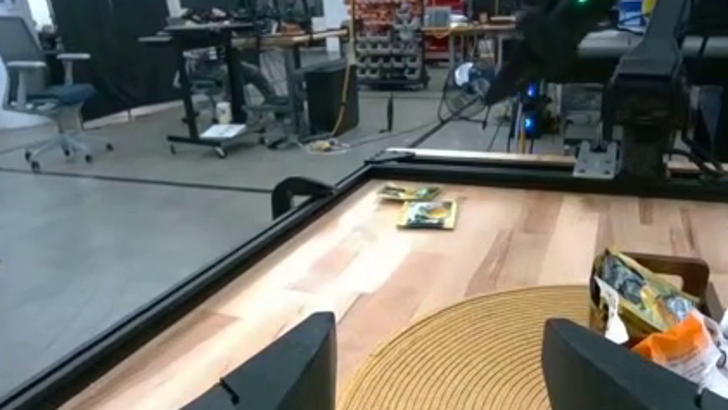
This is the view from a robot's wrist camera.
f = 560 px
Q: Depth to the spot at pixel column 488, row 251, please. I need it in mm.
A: 546 mm
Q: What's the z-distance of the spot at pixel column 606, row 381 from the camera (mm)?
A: 78 mm
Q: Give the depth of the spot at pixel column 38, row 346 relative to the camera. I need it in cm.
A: 188.7 cm
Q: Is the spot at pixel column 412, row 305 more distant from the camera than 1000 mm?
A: No
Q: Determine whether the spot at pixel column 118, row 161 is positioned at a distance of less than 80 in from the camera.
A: No
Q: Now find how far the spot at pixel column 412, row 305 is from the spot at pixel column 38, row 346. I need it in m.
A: 1.855 m
